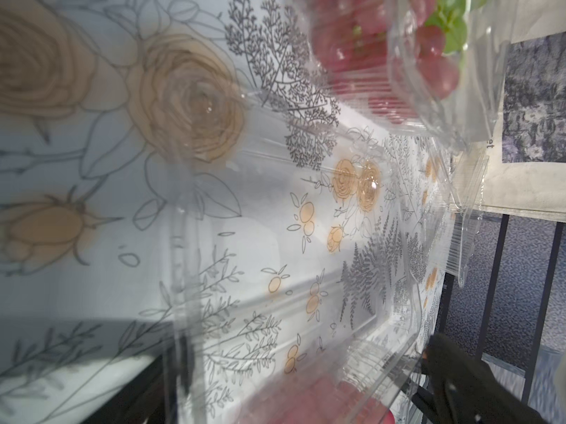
Operator: depth of point (560, 202)
Robot: Roughly 324 mm.
Operator: depth of point (390, 341)
Robot: Roughly 303 mm.
Operator: depth of point (270, 361)
Robot: Roughly 138 mm.
Operator: depth of point (172, 284)
Robot: Roughly 93 mm.
Operator: depth of point (129, 297)
Robot: Roughly 84 mm.
